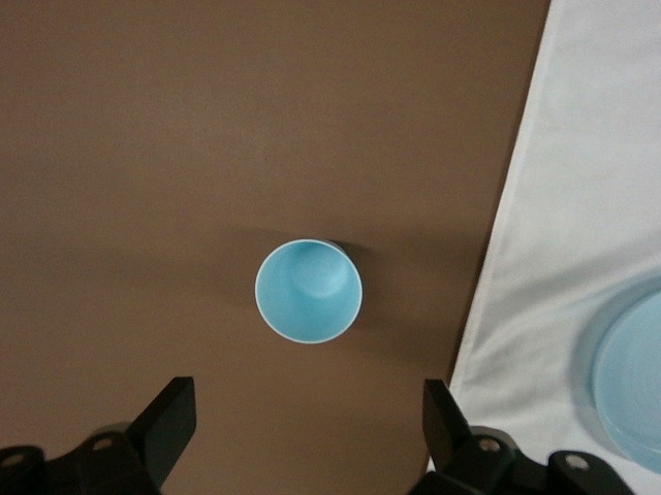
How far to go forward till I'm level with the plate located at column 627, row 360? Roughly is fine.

19 centimetres in the pointing direction.

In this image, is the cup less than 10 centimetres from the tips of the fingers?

no

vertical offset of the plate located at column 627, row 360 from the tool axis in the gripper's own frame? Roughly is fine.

Go 5 centimetres down.

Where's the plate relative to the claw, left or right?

For the plate, it's right.

